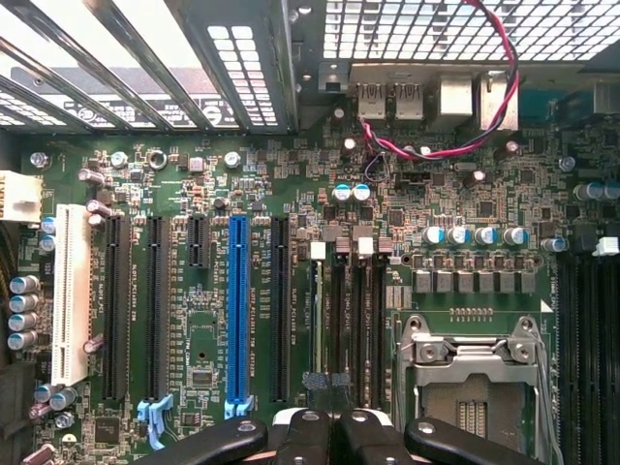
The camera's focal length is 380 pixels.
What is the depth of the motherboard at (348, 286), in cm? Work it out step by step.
Actual span ≈ 26.8 cm
Edge pixels: (33, 289), (559, 284)
Span in pixels = sqrt((559 - 33)^2 + (289 - 284)^2) = 526 px
Distance from the camera = focal length * actual span / span in pixels = 380 * 26.8 / 526 = 19.4 cm
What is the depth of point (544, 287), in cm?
19.2
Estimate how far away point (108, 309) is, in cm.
18.6
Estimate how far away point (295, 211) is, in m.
0.19
